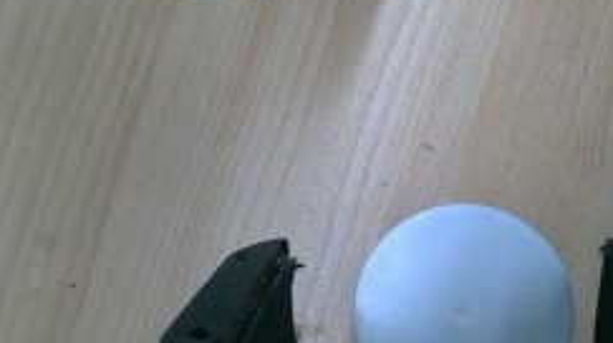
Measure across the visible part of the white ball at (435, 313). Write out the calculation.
Actual size ≈ 3.8 cm
Opposite edges: (356, 313), (571, 313)
Size in the image = 571 − 356 = 215 px
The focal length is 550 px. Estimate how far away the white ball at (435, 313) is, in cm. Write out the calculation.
Distance from the camera = focal length × actual size ÷ size in the image = 550 × 3.8 ÷ 215 = 9.7 cm
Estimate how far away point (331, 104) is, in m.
0.156
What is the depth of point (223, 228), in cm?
15.7
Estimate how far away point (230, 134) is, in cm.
15.8
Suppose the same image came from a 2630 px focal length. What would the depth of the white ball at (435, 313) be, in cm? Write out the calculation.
Distance from the camera = focal length × actual size ÷ size in the image = 2630 × 3.8 ÷ 215 = 46.5 cm
